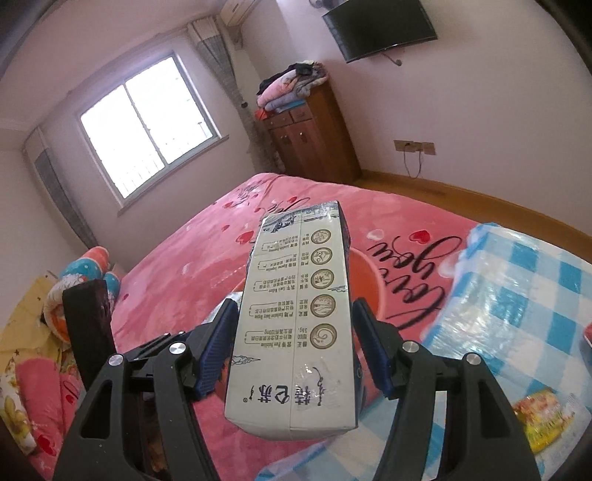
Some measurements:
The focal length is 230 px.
Using depth, how far is the milk carton at <296, 307> from point <389, 273>? 46.4 centimeters
Which lies at a shorter distance from the camera: the milk carton at <296, 307> or point <379, 363>? Point <379, 363>
From the camera, how far is point <205, 233>? 120.1 centimeters
